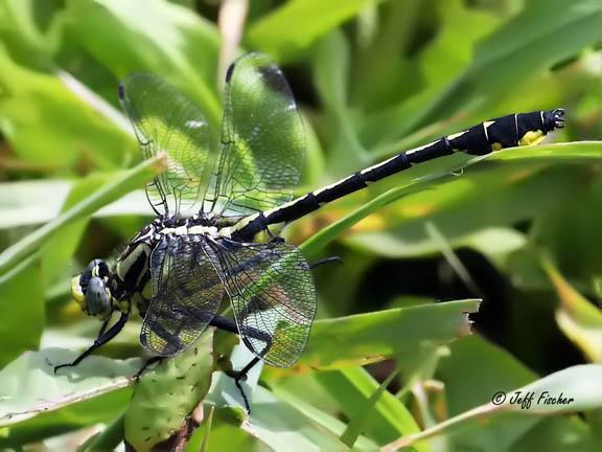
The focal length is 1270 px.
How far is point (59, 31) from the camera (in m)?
0.171
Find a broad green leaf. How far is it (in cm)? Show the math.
Pixel: (383, 334)
Edges: (274, 369), (477, 309)
Size in pixels = √((477 - 274)² + (369 - 309)²) = 212 px
Actual size ≈ 2.2 cm
Depth = focal length · actual size / size in pixels = 1270 · 2.2 / 212 = 13.2 cm
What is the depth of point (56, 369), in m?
0.131
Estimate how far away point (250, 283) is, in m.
0.136
